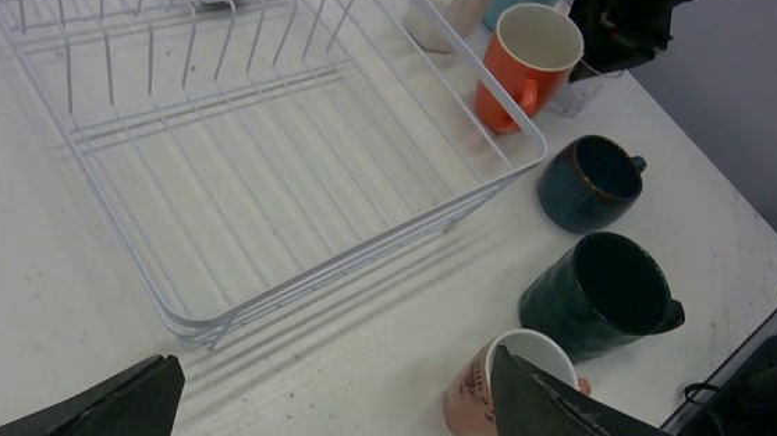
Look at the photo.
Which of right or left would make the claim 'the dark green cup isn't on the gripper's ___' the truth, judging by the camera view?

Left.

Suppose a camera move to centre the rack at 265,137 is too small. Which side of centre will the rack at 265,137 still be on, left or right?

Left.

